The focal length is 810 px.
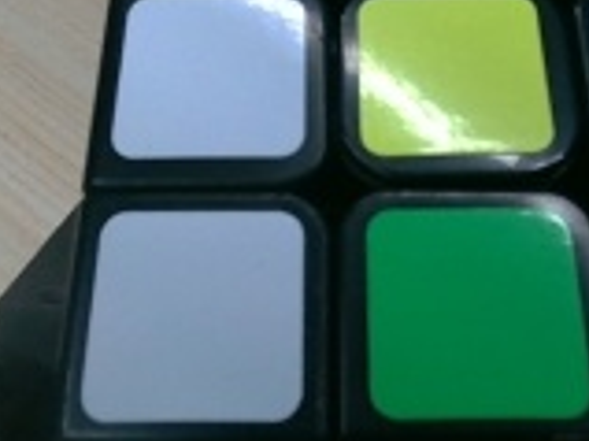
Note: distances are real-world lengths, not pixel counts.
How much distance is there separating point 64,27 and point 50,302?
12.2 cm

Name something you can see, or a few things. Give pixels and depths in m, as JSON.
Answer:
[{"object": "cube", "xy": [457, 135], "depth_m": 0.074}]

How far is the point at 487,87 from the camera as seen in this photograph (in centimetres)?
7.5

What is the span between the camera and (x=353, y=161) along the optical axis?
0.246 feet

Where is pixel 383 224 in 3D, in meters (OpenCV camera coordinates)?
(0.008, 0.000, 0.072)

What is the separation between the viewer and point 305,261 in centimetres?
7.1

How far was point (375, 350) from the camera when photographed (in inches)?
2.65

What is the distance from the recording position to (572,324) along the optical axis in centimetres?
6.7

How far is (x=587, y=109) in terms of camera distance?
7.4 cm

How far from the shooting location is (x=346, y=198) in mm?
79

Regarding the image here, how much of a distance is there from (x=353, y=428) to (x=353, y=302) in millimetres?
10

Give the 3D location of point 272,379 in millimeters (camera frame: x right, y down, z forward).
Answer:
(-2, 13, 67)

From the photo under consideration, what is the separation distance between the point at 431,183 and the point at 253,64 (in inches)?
0.82

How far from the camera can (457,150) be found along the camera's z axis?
74 mm
